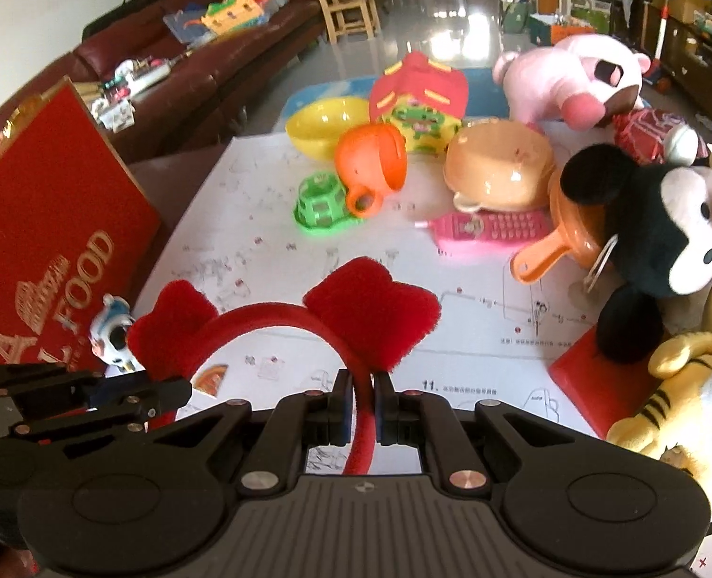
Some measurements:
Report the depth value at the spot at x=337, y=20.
2.03 metres

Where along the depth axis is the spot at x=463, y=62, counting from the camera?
1.65 metres

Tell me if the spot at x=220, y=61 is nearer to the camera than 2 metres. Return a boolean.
true

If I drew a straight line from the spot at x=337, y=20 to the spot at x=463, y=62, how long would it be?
1.07 metres

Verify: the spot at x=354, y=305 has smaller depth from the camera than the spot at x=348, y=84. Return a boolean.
true

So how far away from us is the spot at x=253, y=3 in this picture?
1.35 metres

